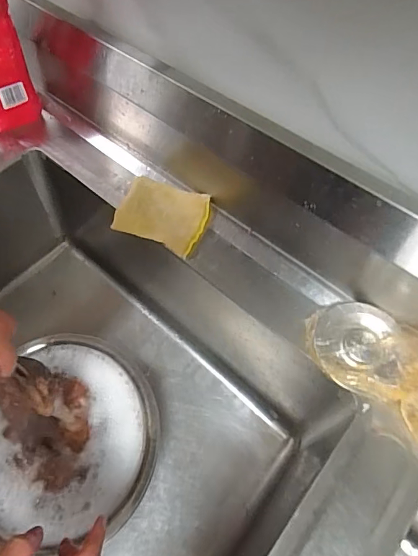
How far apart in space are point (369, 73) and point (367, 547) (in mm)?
380

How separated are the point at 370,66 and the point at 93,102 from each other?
0.35m

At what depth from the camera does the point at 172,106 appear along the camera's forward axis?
0.44 meters

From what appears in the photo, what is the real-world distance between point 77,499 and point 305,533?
0.29 meters

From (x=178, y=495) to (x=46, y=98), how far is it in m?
0.59

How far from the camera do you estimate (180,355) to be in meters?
0.68

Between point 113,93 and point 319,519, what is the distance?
0.47 meters

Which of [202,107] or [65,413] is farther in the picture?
[65,413]

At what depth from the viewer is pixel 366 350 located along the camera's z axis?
0.43m

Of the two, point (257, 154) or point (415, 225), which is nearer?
point (415, 225)

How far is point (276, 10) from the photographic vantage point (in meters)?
0.35

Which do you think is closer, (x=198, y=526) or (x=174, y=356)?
(x=198, y=526)

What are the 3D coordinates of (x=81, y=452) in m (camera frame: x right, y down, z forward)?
(-0.167, 0.212, 0.562)

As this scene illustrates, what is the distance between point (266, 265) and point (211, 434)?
28.1 cm

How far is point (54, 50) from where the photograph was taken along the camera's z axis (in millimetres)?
495

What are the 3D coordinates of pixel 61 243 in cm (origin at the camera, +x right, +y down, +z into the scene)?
(-26.8, -7.0, 73.3)

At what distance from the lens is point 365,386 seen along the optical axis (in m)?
0.42

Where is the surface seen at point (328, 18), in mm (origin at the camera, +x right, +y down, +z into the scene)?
(95, -213, 330)

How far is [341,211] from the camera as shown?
39.4cm

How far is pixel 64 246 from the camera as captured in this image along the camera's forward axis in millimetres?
736

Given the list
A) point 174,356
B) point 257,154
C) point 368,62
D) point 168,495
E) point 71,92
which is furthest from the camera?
point 174,356

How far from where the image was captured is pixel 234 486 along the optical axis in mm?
610

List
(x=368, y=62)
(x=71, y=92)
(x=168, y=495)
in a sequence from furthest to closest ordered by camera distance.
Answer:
(x=168, y=495) → (x=71, y=92) → (x=368, y=62)
